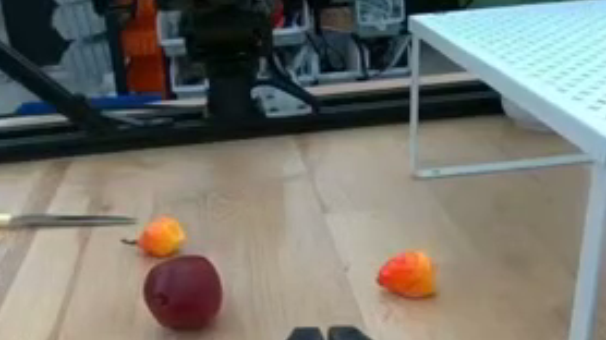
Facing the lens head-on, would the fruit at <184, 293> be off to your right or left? Right.
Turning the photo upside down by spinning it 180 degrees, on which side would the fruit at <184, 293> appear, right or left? Right.
